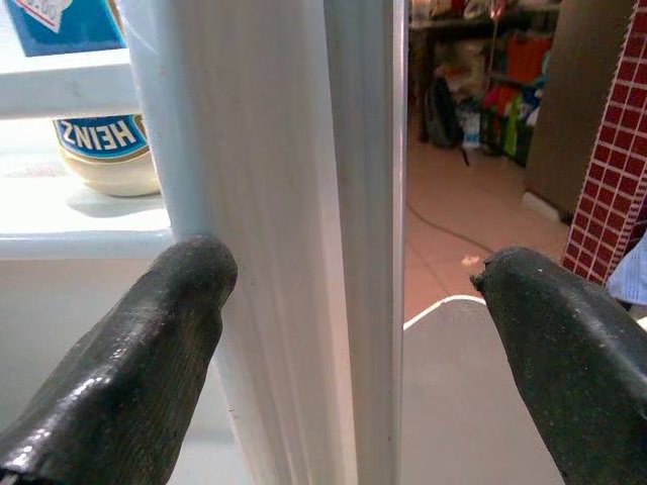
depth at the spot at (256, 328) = 14 centimetres.
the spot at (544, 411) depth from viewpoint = 8 centimetres.
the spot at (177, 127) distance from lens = 10 centimetres.
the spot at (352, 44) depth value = 13 centimetres.
